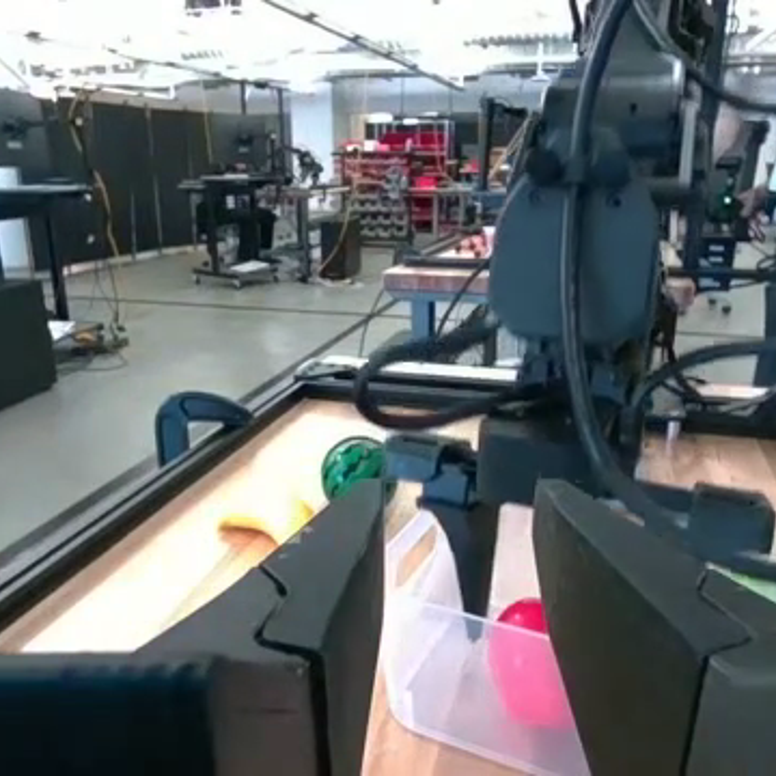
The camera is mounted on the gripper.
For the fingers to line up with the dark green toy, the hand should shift five centimetres left.
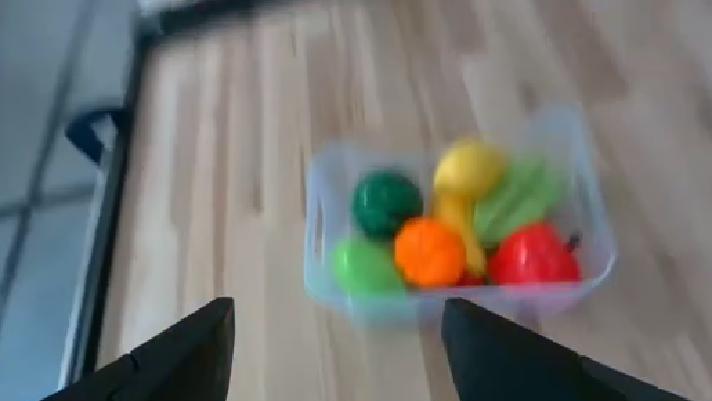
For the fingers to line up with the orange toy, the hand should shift eight centimetres right.
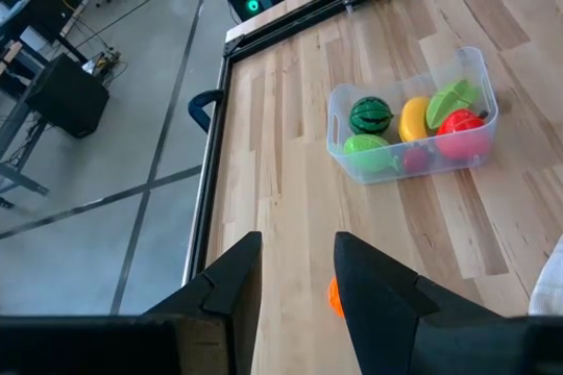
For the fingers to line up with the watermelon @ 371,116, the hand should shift thirteen centimetres right.
